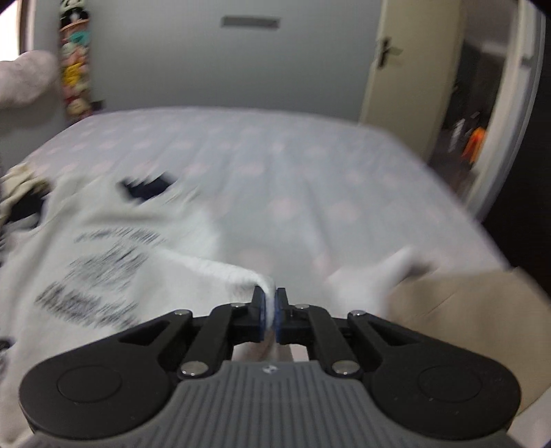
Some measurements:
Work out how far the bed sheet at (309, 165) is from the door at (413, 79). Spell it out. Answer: five feet
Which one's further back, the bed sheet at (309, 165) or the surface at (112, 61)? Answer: the surface at (112, 61)
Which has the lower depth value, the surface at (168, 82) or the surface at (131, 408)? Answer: the surface at (131, 408)
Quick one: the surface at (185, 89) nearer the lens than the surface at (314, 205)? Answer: nope
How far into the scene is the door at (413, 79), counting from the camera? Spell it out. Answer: five feet
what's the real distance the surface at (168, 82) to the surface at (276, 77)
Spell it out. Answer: three feet
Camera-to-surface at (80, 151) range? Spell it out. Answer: two feet
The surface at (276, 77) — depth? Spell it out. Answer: six feet
